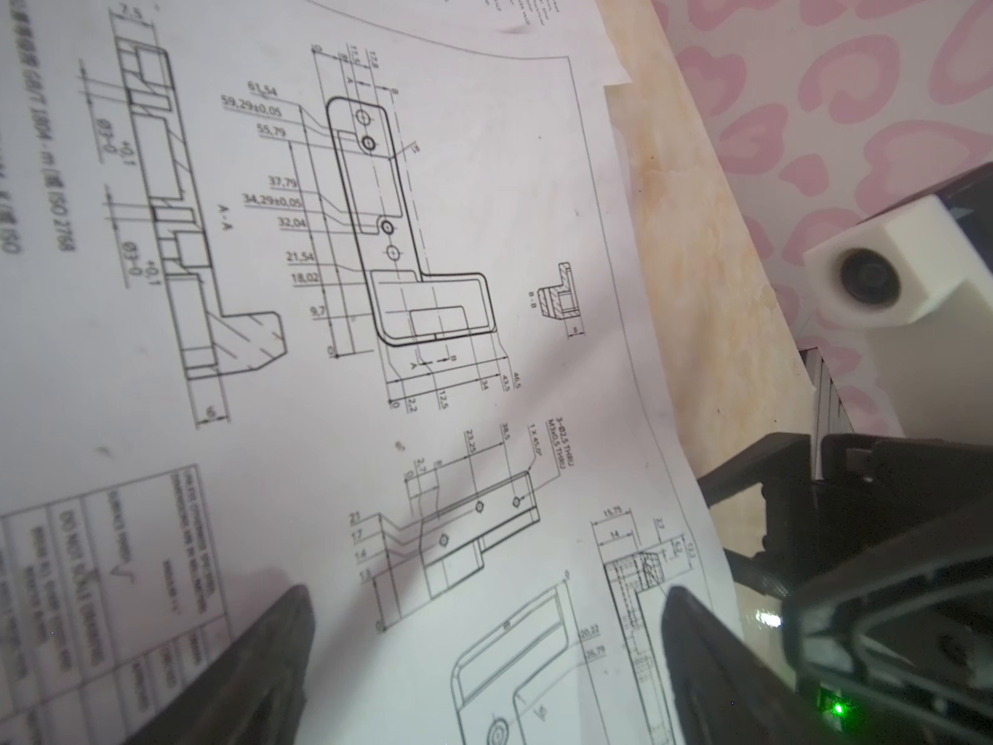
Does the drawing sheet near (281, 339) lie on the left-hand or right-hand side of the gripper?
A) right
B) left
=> B) left
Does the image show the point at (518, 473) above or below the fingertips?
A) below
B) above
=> B) above
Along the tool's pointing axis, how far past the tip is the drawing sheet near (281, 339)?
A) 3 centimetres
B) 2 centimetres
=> A) 3 centimetres
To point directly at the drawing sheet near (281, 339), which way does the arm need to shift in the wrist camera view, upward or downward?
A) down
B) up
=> B) up
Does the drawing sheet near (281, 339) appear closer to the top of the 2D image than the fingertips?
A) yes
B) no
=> A) yes
